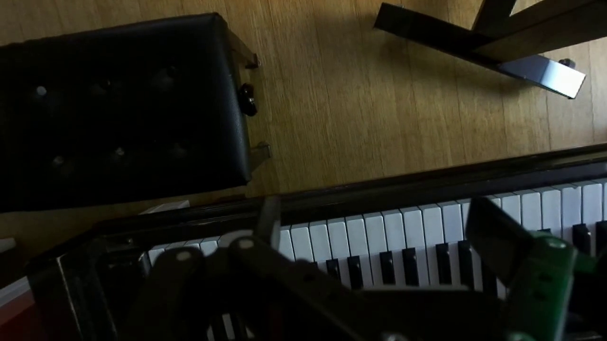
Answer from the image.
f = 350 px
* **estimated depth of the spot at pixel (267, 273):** 9.5 centimeters
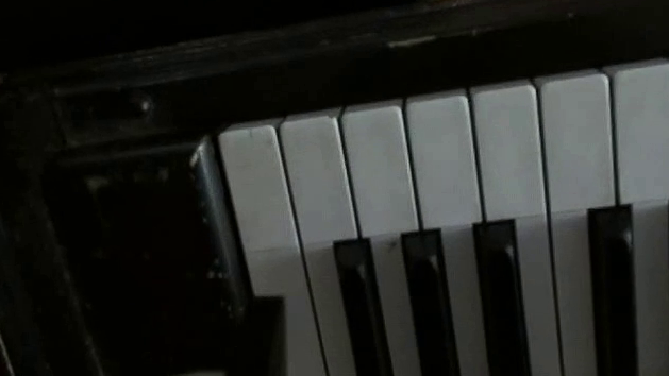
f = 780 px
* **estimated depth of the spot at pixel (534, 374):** 30.5 centimeters
